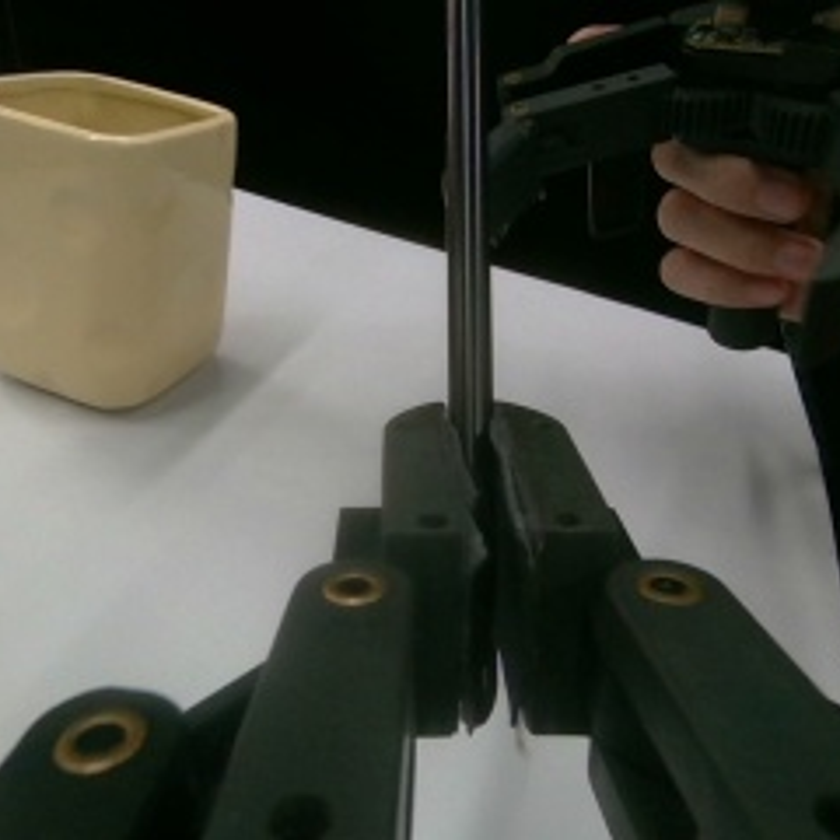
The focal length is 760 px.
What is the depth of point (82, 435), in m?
0.286
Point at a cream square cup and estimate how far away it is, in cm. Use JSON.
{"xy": [92, 155], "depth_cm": 24.1}
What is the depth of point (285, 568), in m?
0.248
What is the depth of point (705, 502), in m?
0.327
